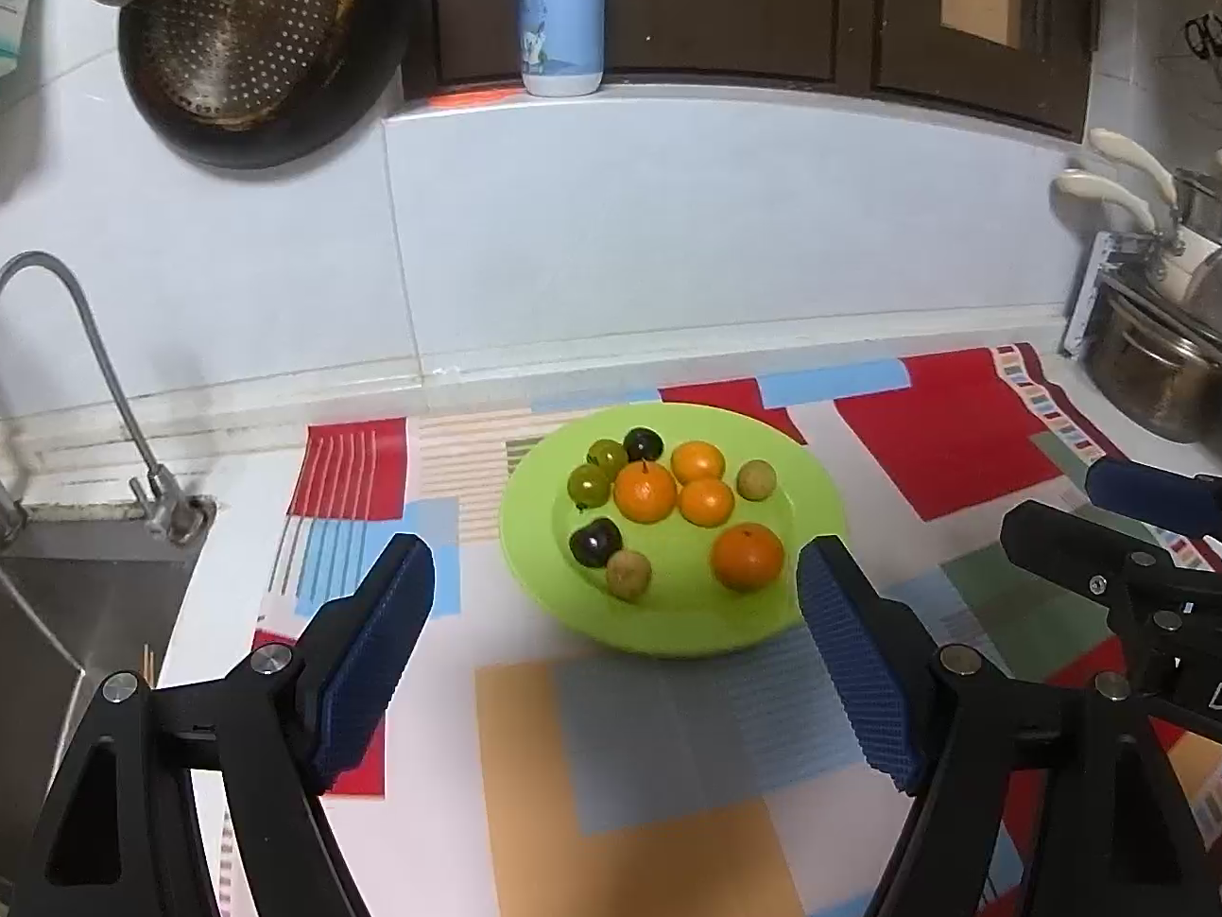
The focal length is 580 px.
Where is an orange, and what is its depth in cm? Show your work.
Location: (745, 552)
Endpoints: (711, 569), (781, 545)
Size in pixels = sqrt((781 - 711)**2 + (569 - 545)**2) = 74 px
Actual size ~ 4.1 cm
Distance = focal length * actual size / size in pixels = 580 * 4.1 / 74 = 32.1 cm
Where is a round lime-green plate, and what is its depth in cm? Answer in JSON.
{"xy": [687, 616], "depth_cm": 29.9}
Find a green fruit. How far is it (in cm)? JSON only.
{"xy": [587, 484], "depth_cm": 37.1}
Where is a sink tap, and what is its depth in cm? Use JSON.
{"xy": [173, 514], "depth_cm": 35.0}
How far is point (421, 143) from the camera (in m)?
0.351
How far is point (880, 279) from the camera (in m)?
0.481
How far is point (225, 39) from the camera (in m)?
0.243
